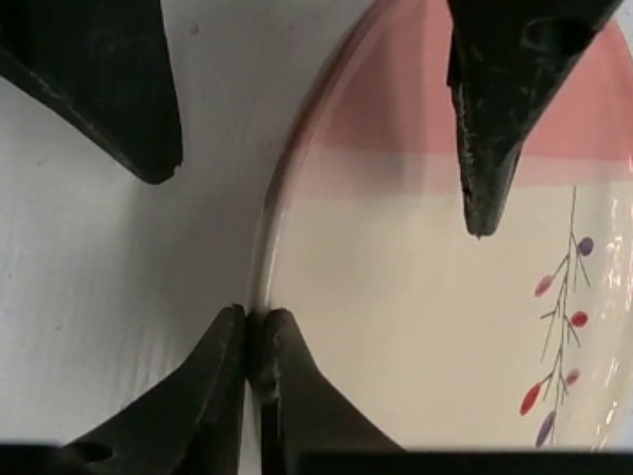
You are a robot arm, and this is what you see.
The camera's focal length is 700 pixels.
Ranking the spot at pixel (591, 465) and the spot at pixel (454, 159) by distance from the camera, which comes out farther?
the spot at pixel (454, 159)
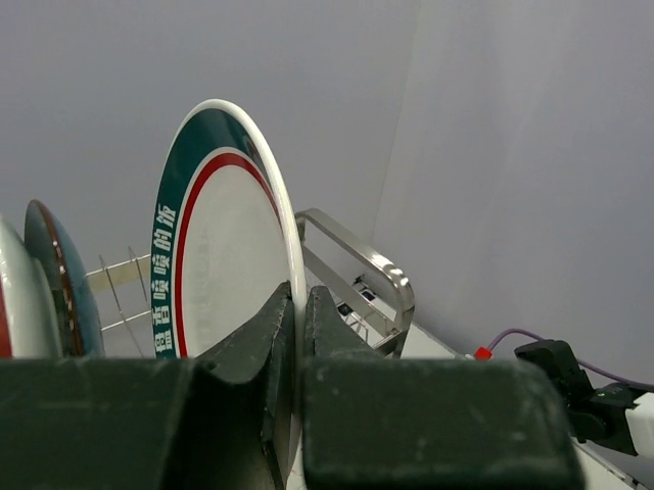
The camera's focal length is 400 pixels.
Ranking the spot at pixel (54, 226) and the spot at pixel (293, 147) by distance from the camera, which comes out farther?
the spot at pixel (293, 147)
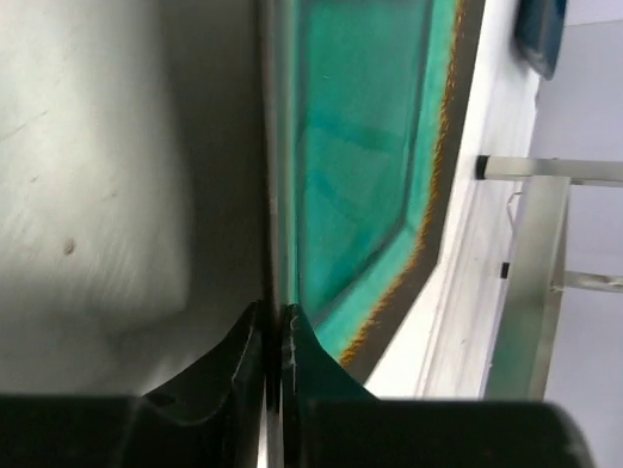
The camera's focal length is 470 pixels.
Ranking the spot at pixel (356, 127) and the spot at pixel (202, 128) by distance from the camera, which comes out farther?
the spot at pixel (356, 127)
